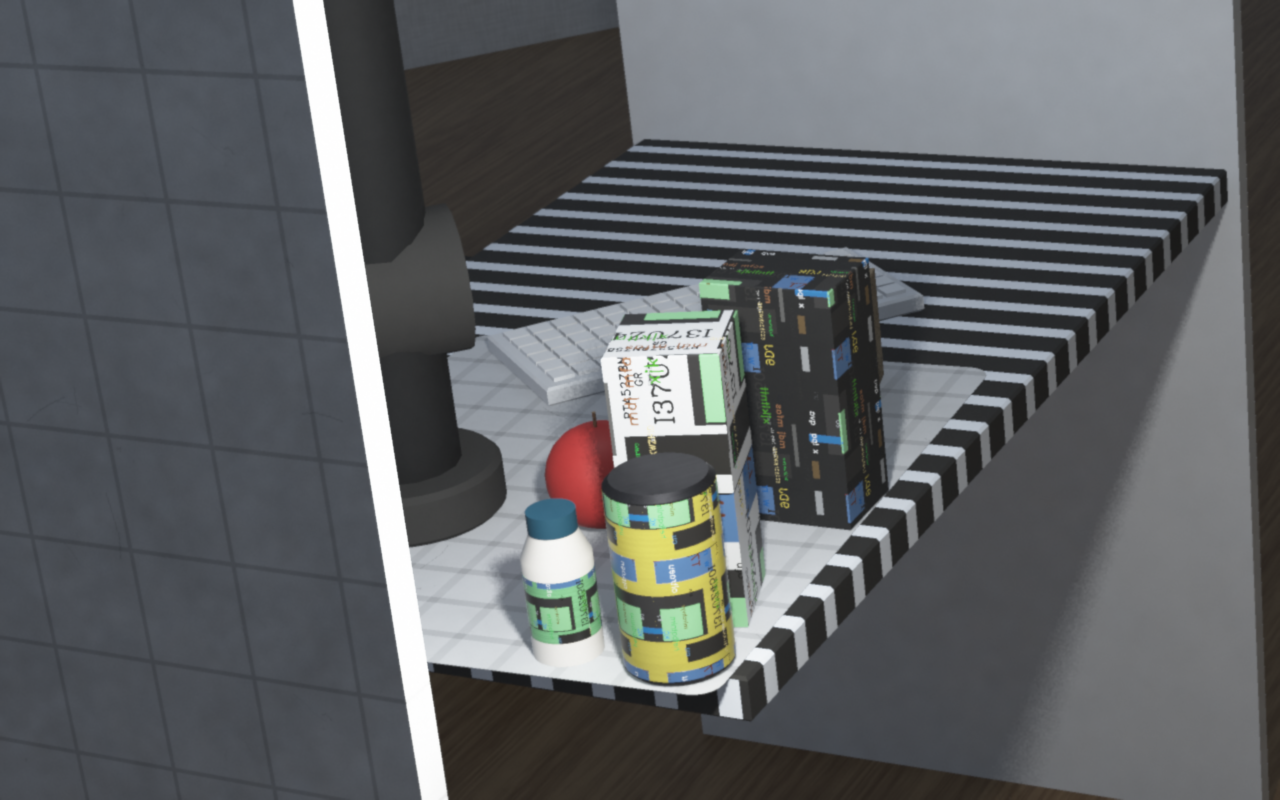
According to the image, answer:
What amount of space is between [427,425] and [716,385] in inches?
11.23

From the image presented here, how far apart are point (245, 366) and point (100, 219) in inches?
3.71

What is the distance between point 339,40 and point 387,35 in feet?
0.112

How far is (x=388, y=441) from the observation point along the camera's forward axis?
1.336m

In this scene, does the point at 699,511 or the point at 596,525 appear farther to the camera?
the point at 596,525

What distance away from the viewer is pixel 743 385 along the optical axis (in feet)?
5.834

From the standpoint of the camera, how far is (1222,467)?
254.2cm

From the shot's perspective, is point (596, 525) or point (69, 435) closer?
point (69, 435)

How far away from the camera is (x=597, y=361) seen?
2.149 m

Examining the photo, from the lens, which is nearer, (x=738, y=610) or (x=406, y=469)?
(x=738, y=610)

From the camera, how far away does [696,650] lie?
5.580 ft

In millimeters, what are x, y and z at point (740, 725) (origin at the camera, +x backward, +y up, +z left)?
(-2901, -318, -98)

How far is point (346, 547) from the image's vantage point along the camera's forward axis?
134.9 cm

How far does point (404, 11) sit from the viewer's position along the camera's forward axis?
17.201 ft

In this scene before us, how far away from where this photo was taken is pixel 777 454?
6.170 feet

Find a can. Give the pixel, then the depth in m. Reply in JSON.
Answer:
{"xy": [669, 568], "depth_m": 1.679}

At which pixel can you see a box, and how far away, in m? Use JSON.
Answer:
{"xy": [808, 382], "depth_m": 1.849}

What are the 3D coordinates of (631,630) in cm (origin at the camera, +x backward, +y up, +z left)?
(-170.6, -13.2, 0.5)

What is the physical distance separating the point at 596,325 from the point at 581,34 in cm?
320.6
